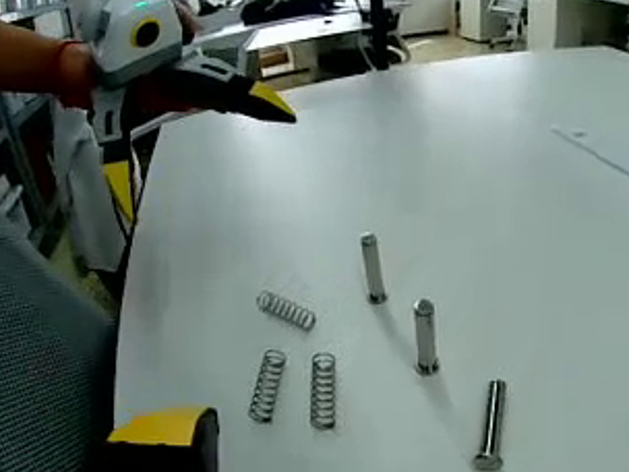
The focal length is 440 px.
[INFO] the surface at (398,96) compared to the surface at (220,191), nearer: the surface at (220,191)
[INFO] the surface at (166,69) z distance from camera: 359 mm
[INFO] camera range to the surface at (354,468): 232 mm
